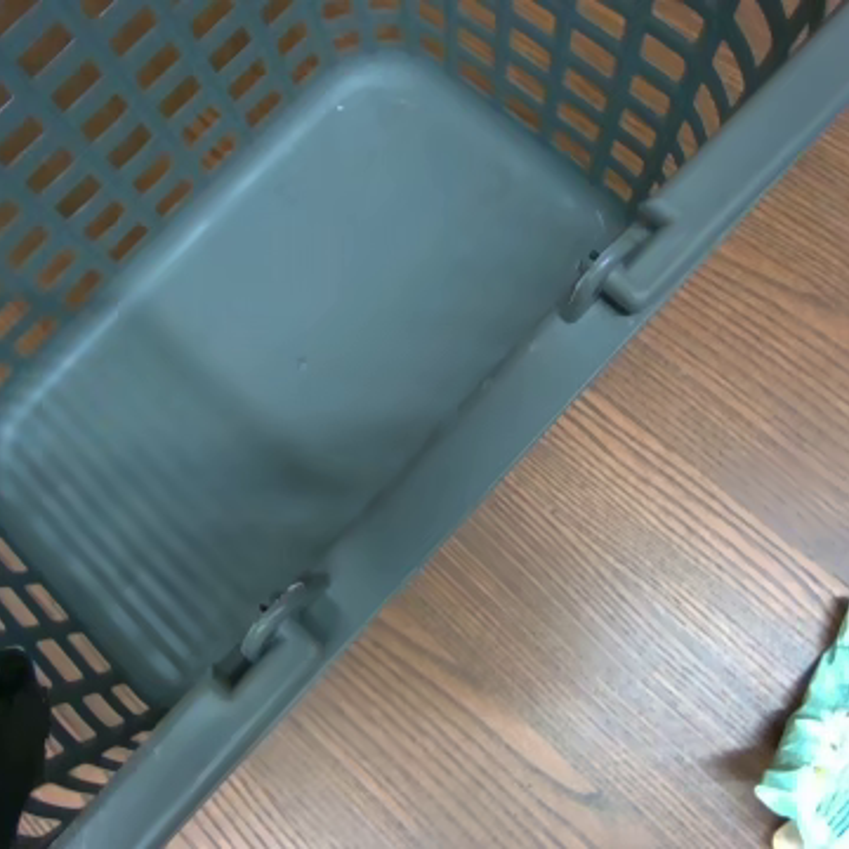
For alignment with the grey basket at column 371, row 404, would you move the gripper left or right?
Left.
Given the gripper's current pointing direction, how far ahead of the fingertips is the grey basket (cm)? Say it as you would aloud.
Thirty-two centimetres.
